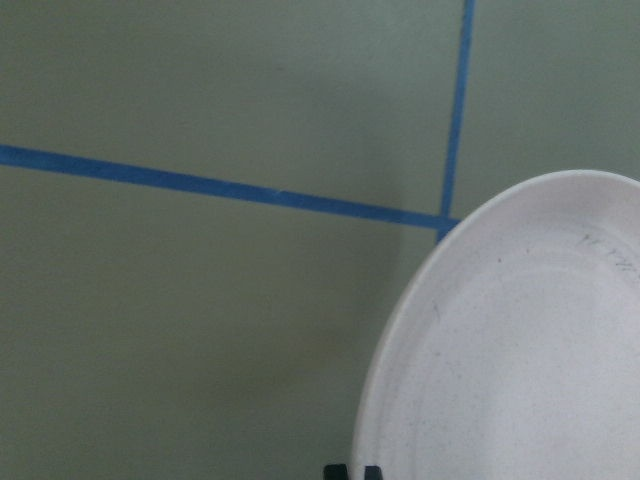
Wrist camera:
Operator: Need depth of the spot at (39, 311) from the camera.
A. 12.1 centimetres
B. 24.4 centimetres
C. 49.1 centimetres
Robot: B
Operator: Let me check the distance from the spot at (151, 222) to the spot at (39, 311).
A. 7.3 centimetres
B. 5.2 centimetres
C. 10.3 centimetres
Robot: A
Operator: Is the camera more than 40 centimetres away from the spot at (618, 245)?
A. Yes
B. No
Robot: B
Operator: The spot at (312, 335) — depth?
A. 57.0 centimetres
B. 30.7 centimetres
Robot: B
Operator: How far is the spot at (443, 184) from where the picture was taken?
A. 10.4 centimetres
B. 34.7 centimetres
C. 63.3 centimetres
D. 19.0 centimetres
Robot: B
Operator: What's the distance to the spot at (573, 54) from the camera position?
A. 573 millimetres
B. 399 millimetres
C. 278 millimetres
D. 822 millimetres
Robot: B
